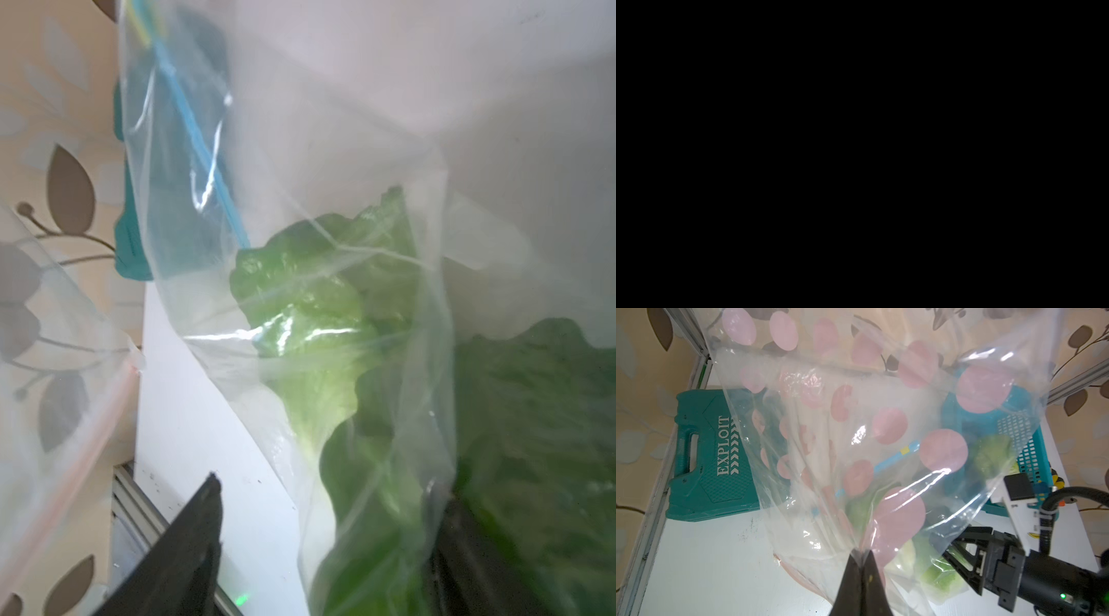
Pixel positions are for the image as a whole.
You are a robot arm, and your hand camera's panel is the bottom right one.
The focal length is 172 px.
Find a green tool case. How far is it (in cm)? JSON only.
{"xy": [708, 457], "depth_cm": 33.5}
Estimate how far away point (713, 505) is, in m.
0.31
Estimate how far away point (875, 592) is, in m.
0.07
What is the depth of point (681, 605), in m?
0.30
